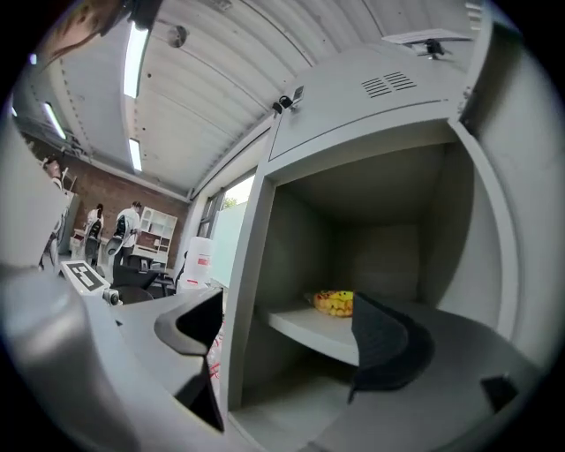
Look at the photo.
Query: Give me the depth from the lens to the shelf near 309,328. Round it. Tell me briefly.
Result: Its depth is about 15cm.
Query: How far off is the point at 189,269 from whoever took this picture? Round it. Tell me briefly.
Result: Looks like 110cm.
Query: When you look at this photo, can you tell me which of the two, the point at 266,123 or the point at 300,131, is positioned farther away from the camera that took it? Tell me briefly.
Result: It's the point at 266,123.
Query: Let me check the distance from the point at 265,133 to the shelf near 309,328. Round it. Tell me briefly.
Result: About 182cm, straight-line.
